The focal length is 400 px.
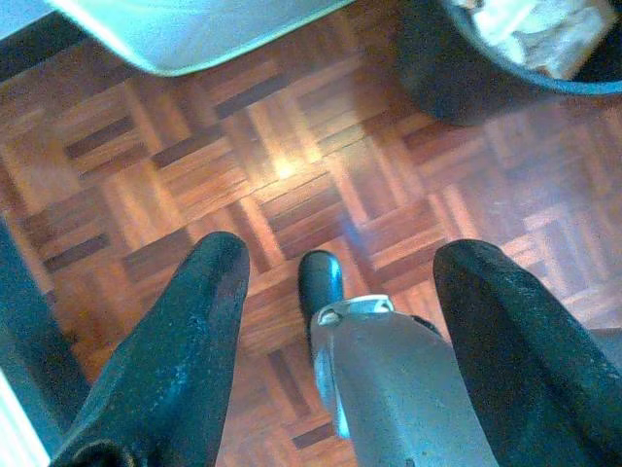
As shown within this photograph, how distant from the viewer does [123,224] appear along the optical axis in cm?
64.5

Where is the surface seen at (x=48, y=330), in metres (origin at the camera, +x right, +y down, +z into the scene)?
(-0.427, 0.161, 0.629)

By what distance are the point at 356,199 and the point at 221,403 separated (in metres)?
0.572

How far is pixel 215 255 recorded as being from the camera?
86 mm

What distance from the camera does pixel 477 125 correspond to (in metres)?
0.613

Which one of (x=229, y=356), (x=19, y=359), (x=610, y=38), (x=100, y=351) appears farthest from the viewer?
(x=100, y=351)

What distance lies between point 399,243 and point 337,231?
10.5cm

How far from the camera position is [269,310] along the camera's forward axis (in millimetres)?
644

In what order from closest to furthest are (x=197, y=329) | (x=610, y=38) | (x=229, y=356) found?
(x=197, y=329), (x=229, y=356), (x=610, y=38)

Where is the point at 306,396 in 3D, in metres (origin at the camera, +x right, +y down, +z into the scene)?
(-0.008, 0.274, 0.646)

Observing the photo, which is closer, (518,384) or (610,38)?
(518,384)

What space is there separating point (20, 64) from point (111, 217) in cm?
27.3

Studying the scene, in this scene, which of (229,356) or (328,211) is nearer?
(229,356)

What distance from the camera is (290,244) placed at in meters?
0.639

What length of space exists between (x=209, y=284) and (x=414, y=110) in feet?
2.016

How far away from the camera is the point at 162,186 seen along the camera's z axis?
2.097 feet

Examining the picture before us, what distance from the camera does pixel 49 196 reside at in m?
0.644

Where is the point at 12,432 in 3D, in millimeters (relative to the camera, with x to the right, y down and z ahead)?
(-413, 279, 538)

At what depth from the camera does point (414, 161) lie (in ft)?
2.070

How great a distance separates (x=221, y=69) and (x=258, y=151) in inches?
5.59

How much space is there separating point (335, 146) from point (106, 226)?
0.401 metres

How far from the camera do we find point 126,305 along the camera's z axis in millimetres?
651

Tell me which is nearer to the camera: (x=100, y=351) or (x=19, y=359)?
(x=19, y=359)
